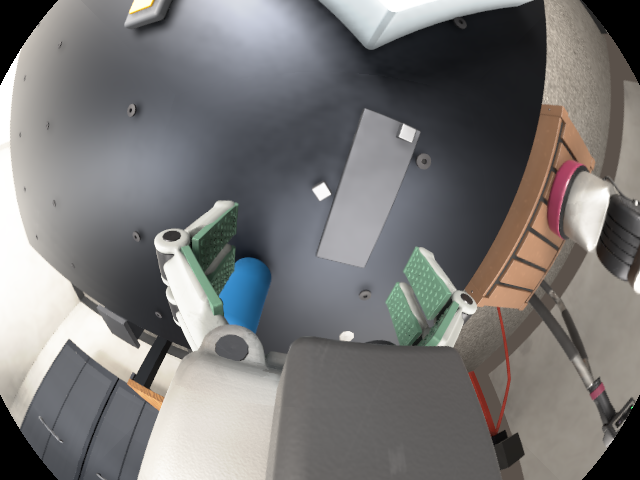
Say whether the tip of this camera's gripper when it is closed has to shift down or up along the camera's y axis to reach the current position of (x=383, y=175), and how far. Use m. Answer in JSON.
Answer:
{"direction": "up", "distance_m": 0.096}

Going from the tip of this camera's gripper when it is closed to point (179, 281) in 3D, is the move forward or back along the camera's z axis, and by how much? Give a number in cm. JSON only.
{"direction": "back", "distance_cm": 7.4}

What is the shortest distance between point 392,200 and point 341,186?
0.073 m

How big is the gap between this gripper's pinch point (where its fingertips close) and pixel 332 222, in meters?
0.163

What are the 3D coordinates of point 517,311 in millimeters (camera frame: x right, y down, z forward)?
(2408, 872, 1714)

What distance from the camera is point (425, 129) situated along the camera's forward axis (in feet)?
0.779

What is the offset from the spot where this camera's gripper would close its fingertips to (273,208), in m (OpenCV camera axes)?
(-0.067, -0.057, 0.163)

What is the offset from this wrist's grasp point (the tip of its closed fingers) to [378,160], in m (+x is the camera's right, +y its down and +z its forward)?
(0.073, -0.113, 0.116)

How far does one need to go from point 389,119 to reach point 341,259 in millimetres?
210

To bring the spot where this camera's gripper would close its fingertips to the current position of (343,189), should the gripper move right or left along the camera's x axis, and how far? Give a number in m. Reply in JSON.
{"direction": "right", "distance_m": 0.029}

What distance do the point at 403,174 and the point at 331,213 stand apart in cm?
11.1

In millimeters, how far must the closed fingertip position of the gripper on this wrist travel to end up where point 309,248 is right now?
194

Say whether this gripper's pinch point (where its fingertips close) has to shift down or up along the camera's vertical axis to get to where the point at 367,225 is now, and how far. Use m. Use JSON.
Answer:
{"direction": "up", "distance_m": 0.033}

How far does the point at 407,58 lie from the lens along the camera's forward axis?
7.50 inches

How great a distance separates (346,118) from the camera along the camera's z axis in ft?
0.779

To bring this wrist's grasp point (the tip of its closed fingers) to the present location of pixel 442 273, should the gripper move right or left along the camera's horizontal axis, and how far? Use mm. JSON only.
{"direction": "right", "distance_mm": 67}

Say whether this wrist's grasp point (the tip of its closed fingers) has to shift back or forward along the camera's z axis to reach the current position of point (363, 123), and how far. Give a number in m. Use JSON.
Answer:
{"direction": "forward", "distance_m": 0.094}

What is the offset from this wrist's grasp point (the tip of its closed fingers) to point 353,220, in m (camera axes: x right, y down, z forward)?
(0.045, -0.039, 0.156)

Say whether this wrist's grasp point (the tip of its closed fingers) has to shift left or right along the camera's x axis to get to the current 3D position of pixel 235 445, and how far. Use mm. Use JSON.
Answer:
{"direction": "left", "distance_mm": 16}

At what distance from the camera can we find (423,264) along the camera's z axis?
0.382 ft
